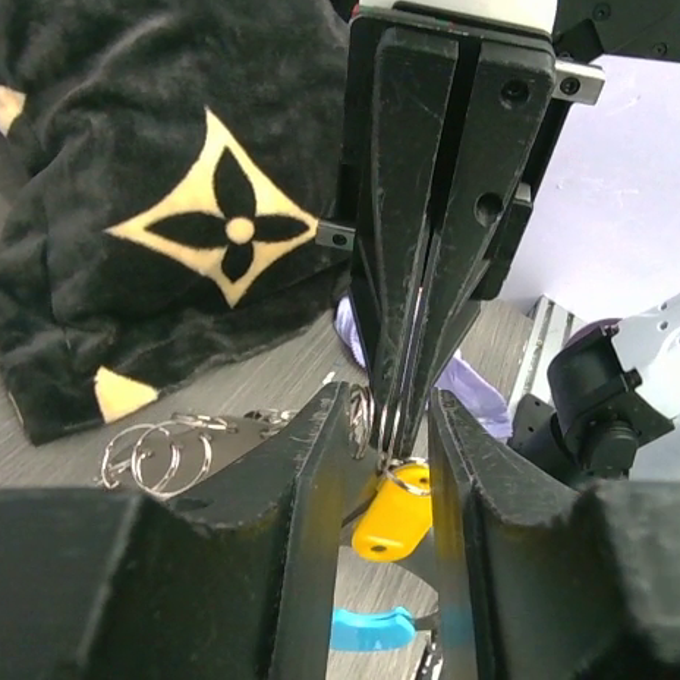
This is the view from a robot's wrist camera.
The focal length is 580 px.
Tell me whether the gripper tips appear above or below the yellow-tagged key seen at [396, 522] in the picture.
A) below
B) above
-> B
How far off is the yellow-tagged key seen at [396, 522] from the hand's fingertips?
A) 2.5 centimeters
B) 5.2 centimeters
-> B
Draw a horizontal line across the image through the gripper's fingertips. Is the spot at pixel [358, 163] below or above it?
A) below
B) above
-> B
